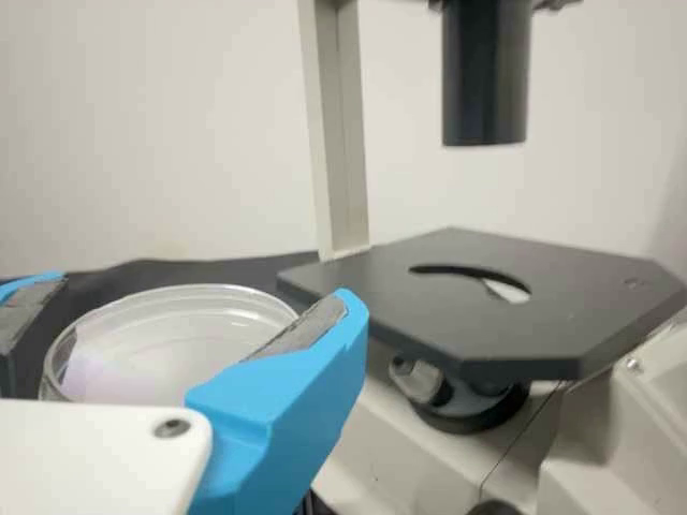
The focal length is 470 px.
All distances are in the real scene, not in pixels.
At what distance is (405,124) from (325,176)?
59.5 centimetres

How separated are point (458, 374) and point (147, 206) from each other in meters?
1.015

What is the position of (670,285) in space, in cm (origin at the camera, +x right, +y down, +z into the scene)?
(17.5, 1.6, 25.4)

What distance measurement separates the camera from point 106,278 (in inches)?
34.21

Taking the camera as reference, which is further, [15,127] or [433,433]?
[15,127]

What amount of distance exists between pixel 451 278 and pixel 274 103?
31.80 inches

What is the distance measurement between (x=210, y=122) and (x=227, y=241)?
0.875 feet

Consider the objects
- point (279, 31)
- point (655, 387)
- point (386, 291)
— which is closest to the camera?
point (655, 387)

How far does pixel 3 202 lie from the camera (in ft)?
3.539

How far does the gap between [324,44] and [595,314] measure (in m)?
0.253

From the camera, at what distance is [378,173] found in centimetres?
93.2

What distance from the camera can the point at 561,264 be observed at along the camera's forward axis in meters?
0.303

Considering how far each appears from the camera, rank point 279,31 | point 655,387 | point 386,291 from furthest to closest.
point 279,31, point 386,291, point 655,387

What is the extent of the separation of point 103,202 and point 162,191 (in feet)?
0.457

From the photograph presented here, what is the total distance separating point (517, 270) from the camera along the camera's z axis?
29.8 cm

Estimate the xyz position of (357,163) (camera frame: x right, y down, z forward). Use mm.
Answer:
(11, -75, 377)

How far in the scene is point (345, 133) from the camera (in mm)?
365

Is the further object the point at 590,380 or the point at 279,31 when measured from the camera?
the point at 279,31

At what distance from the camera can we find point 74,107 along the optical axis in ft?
3.315

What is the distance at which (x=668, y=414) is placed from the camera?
0.184m

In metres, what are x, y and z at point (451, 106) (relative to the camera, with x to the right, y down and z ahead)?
(0.058, -0.081, 0.254)

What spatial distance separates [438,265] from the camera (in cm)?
32.2

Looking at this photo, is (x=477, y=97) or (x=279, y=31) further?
(x=279, y=31)
